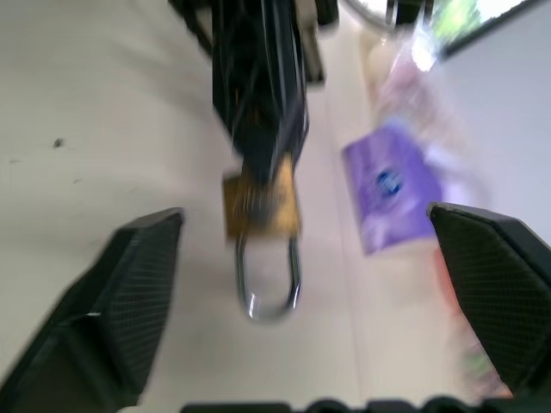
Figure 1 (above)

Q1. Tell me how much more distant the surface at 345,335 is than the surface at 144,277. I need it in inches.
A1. Around 8.0 inches

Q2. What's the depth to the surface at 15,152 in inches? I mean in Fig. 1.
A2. Around 6.0 inches

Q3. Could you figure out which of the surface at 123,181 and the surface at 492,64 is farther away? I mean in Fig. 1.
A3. The surface at 492,64

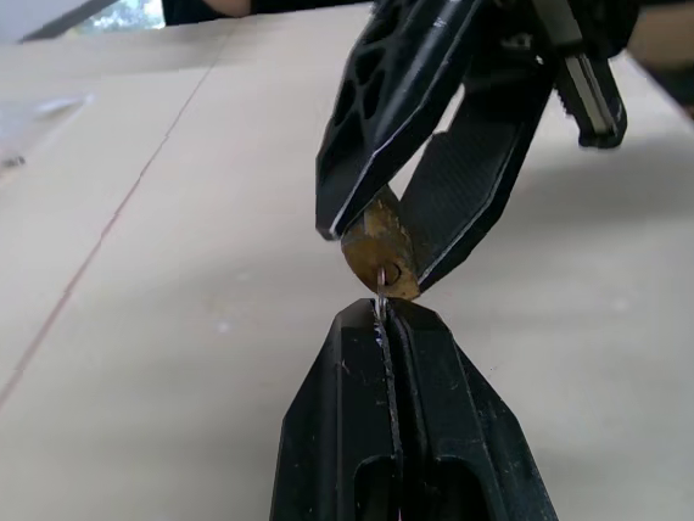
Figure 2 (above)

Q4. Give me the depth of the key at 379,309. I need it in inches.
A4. Around 3.6 inches

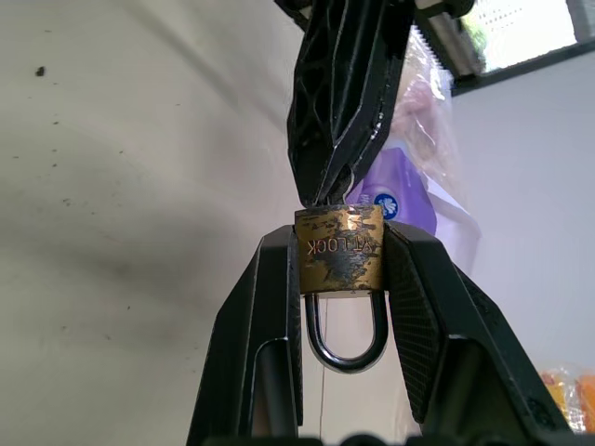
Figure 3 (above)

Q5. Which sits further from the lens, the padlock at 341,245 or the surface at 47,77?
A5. The surface at 47,77

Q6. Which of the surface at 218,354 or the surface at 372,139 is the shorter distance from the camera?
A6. The surface at 218,354

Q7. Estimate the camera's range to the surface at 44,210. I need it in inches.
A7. Around 5.4 inches

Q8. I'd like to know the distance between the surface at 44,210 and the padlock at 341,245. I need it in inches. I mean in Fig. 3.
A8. Around 4.6 inches

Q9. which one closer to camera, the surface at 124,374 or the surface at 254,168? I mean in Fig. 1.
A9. The surface at 124,374

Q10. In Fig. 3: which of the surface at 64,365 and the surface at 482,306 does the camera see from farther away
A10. The surface at 64,365

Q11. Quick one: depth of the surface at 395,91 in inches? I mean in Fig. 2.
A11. Around 3.4 inches

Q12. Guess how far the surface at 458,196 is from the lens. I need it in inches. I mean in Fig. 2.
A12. Around 4.5 inches

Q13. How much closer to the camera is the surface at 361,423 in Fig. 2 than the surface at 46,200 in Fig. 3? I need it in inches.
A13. 3.0 inches

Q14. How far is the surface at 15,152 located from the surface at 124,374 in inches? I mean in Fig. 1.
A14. Around 5.3 inches

